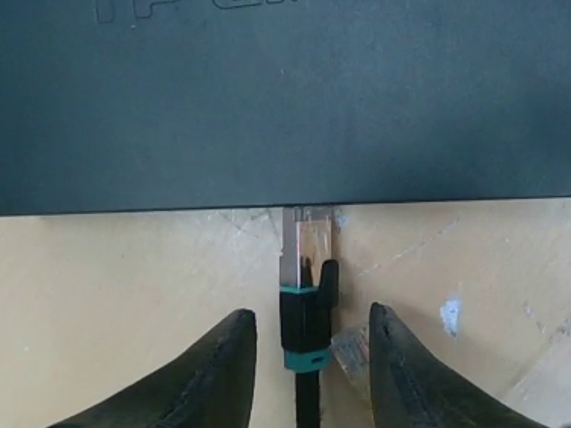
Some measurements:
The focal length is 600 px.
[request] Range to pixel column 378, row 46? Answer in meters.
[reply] 0.124
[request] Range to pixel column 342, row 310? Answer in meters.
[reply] 0.158
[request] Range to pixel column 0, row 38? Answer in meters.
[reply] 0.148
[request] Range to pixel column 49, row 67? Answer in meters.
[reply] 0.145
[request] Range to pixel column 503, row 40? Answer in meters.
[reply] 0.117
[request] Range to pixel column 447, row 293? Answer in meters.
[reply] 0.149
